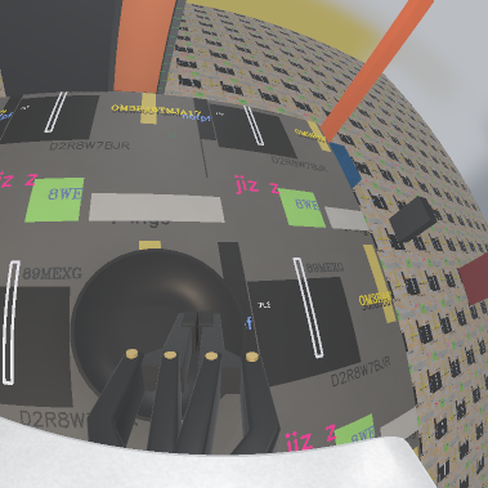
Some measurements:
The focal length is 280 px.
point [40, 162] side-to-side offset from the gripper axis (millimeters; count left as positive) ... 184
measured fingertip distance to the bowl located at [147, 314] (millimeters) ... 87
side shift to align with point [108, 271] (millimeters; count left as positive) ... 74
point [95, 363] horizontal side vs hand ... left
